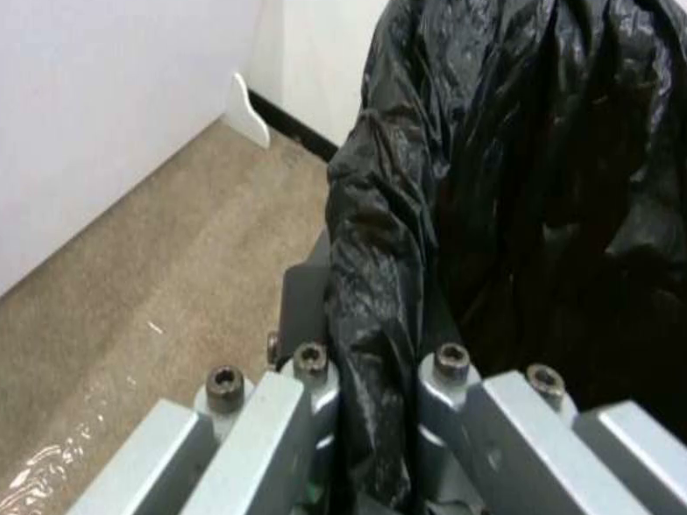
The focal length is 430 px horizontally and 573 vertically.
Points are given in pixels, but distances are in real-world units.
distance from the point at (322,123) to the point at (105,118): 66 cm
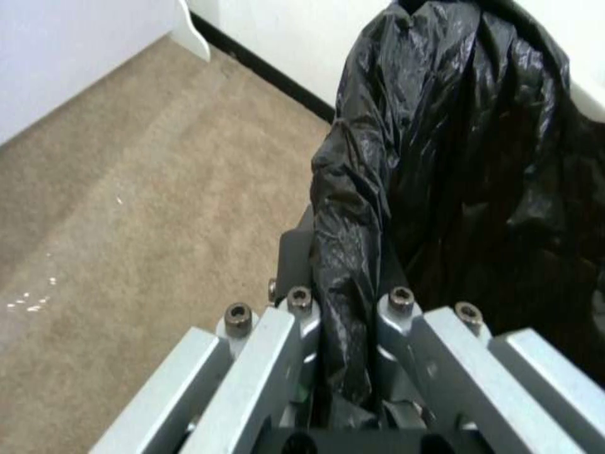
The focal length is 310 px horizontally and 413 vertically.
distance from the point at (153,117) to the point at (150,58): 22 cm
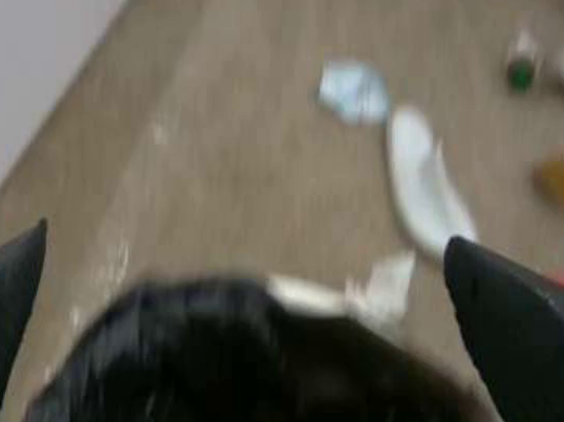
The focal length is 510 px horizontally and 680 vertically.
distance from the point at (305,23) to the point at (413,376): 89 cm
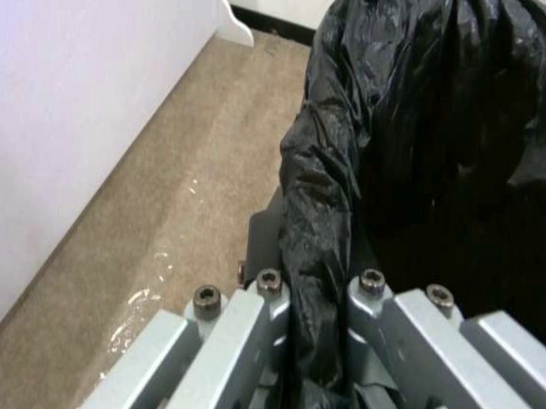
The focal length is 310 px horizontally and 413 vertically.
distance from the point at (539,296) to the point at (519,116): 8 cm
